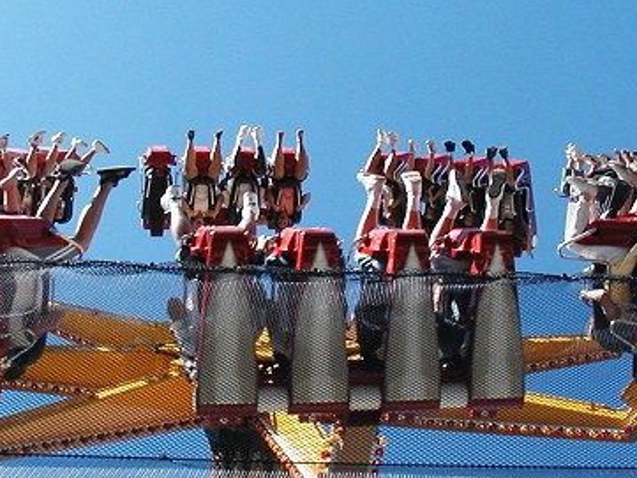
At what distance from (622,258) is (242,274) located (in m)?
3.37

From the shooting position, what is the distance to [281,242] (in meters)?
8.49

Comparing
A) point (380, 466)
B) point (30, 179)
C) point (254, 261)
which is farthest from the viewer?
point (30, 179)

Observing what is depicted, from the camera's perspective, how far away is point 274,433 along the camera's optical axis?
8.13m

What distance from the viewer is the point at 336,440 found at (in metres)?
7.26

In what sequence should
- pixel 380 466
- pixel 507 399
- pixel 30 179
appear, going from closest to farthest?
1. pixel 380 466
2. pixel 507 399
3. pixel 30 179

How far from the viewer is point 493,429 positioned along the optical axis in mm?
6851

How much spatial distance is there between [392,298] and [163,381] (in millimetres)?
1769

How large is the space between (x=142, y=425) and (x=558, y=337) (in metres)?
1.98

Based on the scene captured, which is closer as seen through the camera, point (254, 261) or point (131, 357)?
point (131, 357)

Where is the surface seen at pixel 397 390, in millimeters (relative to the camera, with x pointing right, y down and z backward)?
(384, 733, -7455)

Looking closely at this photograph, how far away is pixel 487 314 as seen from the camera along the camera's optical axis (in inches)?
256

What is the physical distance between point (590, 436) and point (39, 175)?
8.29m

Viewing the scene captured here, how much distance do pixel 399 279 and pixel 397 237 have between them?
7.29 ft

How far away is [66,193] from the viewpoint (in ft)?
43.8

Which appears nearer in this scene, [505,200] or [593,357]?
[593,357]

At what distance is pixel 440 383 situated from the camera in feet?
24.5

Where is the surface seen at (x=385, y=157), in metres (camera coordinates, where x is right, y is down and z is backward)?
(0.62, -0.75, -14.16)

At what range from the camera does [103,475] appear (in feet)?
18.5

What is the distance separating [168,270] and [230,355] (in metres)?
1.08

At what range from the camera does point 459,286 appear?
6.18m

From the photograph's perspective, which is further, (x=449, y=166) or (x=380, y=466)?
(x=449, y=166)

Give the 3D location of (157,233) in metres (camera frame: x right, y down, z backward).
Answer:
(-1.51, -0.05, -14.45)
